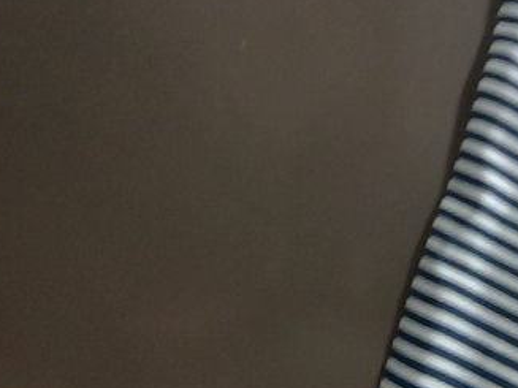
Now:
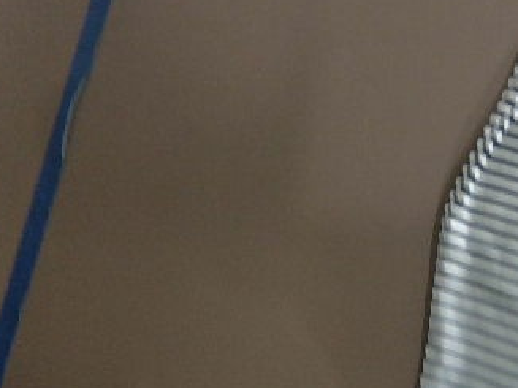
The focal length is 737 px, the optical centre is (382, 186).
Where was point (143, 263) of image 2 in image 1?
out of view
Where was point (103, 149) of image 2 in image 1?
out of view
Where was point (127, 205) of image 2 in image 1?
out of view
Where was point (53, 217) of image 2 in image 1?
out of view
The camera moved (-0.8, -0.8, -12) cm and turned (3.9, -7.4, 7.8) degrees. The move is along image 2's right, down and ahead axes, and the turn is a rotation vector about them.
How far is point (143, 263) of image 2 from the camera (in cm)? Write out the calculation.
In image 1: out of view, so can't triangulate
Depth by eye ≈ 33.2 cm
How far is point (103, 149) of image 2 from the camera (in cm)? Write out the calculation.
In image 1: out of view, so can't triangulate
Depth by eye ≈ 33.8 cm
